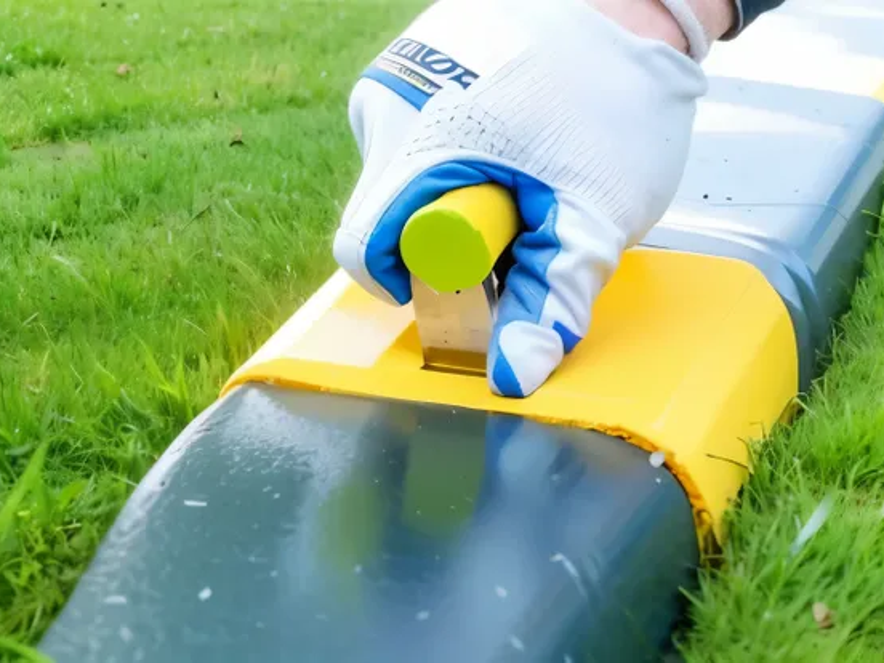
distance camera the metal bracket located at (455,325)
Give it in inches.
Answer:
28.8
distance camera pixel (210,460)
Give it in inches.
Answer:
27.4
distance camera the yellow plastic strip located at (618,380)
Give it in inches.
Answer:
28.5
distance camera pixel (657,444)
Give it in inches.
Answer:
27.2
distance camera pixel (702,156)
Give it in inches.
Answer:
37.6
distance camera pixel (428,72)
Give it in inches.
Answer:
29.5
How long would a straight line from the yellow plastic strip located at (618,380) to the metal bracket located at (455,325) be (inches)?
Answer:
2.7
